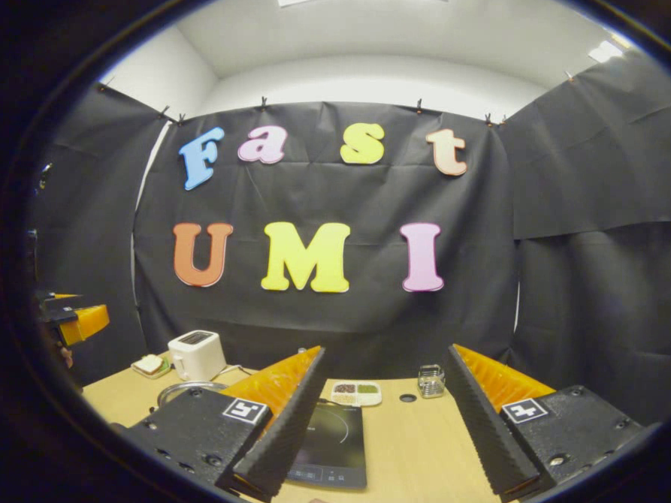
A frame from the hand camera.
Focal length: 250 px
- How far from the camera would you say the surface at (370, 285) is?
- 92.9 centimetres.
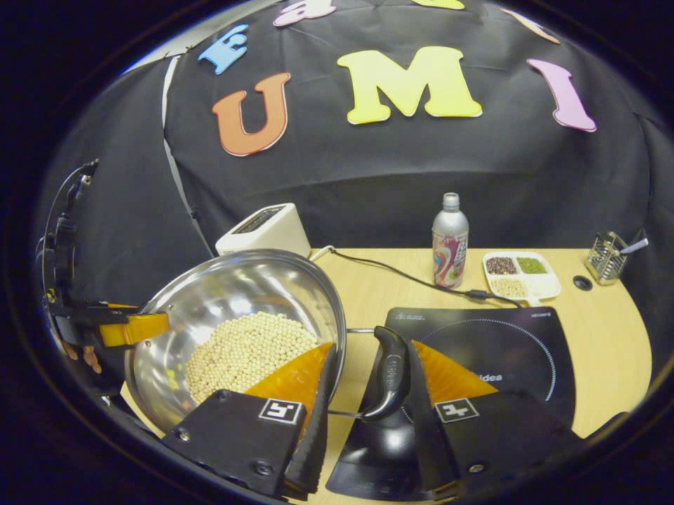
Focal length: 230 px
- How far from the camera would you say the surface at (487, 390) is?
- 6.0 centimetres.
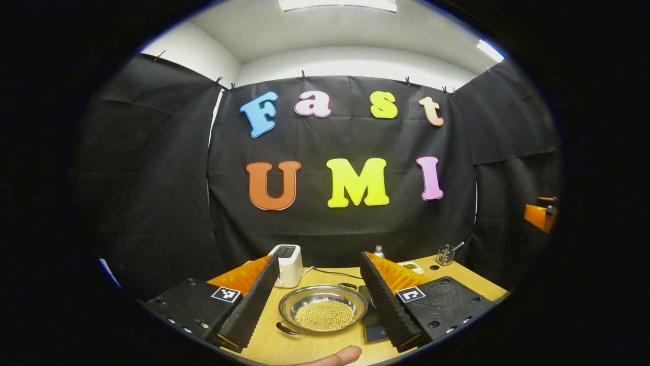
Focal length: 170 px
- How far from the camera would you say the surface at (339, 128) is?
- 88.0 centimetres.
